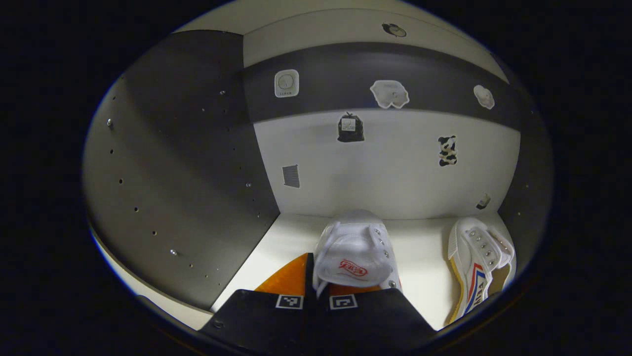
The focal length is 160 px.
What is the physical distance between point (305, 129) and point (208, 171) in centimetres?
13.6

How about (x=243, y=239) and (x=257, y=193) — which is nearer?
(x=243, y=239)

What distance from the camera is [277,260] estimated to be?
0.682ft

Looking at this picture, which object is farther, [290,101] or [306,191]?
[306,191]

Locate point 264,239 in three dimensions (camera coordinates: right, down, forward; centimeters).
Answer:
(-9.0, 12.0, 25.0)

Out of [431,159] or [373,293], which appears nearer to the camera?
[373,293]

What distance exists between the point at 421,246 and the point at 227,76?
39.7 centimetres

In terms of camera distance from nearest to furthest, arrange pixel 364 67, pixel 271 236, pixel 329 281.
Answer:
pixel 329 281 → pixel 364 67 → pixel 271 236

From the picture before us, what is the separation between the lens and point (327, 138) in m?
0.198

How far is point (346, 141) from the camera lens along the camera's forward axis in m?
0.193

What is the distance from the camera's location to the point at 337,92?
161 mm

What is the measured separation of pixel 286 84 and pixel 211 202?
0.191m

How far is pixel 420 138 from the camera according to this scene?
0.523 feet

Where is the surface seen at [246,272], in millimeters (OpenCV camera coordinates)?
(-103, 157, 181)

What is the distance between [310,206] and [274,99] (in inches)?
8.05

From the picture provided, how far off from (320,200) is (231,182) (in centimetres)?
14.4

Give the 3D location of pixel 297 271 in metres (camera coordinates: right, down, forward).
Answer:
(-0.014, 0.082, 0.105)

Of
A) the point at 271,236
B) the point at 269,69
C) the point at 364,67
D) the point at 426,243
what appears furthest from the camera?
the point at 271,236

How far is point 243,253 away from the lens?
0.196 m

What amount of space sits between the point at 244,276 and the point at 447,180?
0.338m

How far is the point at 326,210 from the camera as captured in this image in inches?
10.60

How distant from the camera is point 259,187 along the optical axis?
244 millimetres

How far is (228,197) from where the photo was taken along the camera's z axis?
180mm
